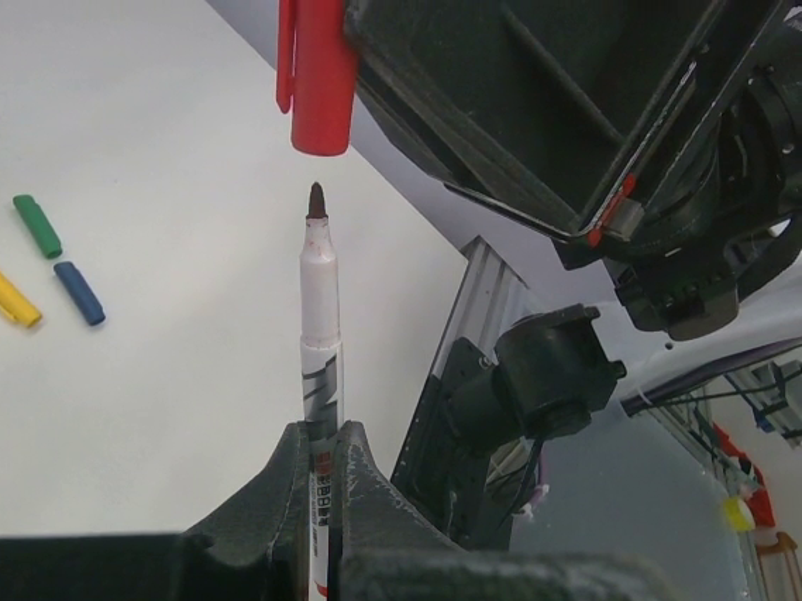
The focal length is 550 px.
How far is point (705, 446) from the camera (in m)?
0.879
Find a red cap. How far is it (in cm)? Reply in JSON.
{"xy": [315, 57], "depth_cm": 9.0}
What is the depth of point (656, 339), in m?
0.382
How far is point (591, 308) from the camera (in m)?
0.408
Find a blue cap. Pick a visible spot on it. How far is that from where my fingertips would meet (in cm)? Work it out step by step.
Where the fingertips would meet: at (327, 436), depth ≈ 14.8 cm
Blue cap: at (79, 292), depth ≈ 32.8 cm
Forward = object depth - fingertip depth = 32.8 - 14.8 = 18.0 cm
Right of the fingertips ≈ -15.9 cm
Down from the fingertips ≈ -5.5 cm
Straight-line distance = sqrt(forward^2 + right^2 + down^2) = sqrt(18.0^2 + (-15.9)^2 + (-5.5)^2) = 24.6 cm
